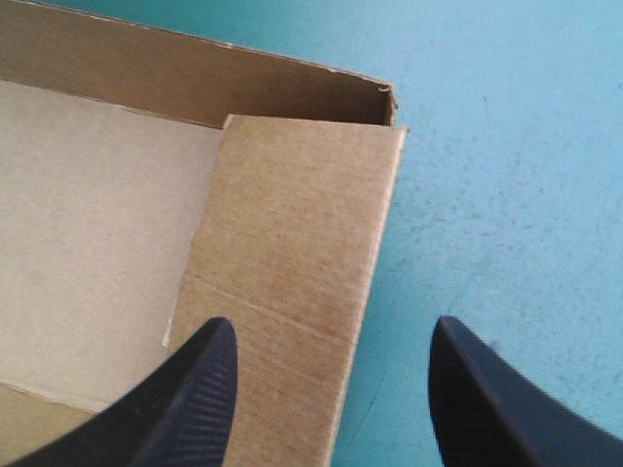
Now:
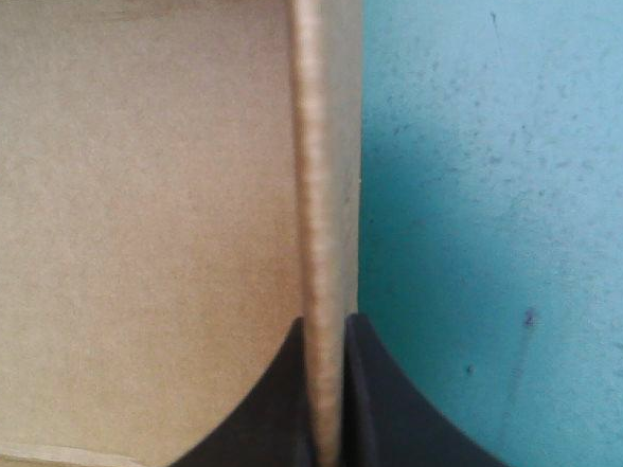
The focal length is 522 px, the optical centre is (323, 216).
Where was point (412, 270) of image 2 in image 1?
[398, 303]
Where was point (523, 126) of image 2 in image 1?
[501, 191]
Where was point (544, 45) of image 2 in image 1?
[523, 127]
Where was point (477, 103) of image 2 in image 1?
[466, 166]
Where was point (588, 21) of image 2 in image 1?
[558, 115]
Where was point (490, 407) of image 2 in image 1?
hidden
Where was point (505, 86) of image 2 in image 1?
[490, 156]
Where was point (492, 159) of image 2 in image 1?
[473, 215]
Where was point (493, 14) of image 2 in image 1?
[486, 95]
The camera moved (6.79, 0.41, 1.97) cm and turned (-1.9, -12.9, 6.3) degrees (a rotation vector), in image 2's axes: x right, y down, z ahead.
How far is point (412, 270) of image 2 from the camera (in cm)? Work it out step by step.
Match in image 1: (398, 303)
Lens distortion: small
With the camera's turn undone = (398, 303) rotated by (1.9, 12.9, -6.3) degrees = (532, 274)
Parallax in x = 532 - 412 = 120 px
Pixels from centre = 532 - 323 = 209 px
Depth = (focal length · move right - pixels from centre · move ahead) / parallax = (522 · 6.79 - 209 · 1.97) / 120 = (3544.38 - 411.73) / 120 = 3132.65 / 120 = 26.1 cm
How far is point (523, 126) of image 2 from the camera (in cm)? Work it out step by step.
Match in image 1: (501, 191)
Lens distortion: small
With the camera's turn undone = (501, 191) rotated by (1.9, 12.9, -6.3) degrees = (641, 141)
Parallax in x = 641 - 523 = 118 px
Pixels from centre = 641 - 323 = 318 px
Depth = (focal length · move right - pixels from centre · move ahead) / parallax = (522 · 6.79 - 318 · 1.97) / 118 = (3544.38 - 626.46) / 118 = 2917.92 / 118 = 24.7 cm
